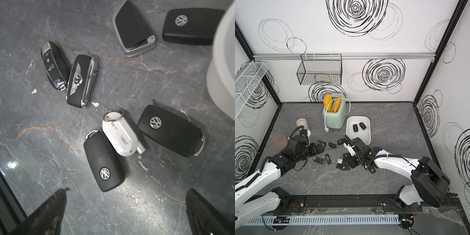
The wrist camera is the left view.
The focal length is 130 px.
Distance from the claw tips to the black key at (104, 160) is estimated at 2.5 in.
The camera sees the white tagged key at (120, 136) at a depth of 6.1 in.
